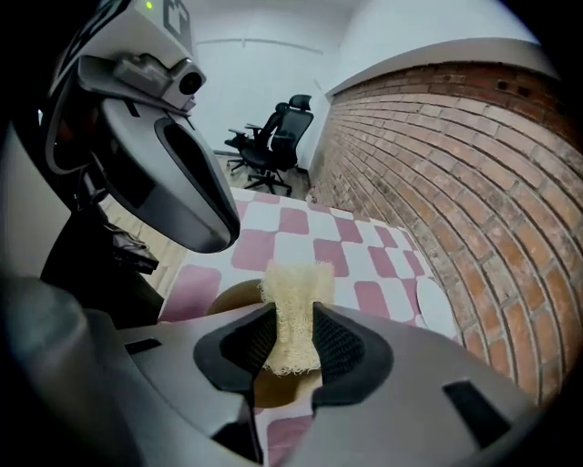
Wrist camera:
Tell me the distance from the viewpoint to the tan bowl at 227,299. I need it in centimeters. Depth: 11.8 centimeters.
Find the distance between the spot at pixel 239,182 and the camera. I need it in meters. The spot at pixel 239,182 sits about 1.783 meters away.
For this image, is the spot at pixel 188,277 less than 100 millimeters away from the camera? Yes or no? No.
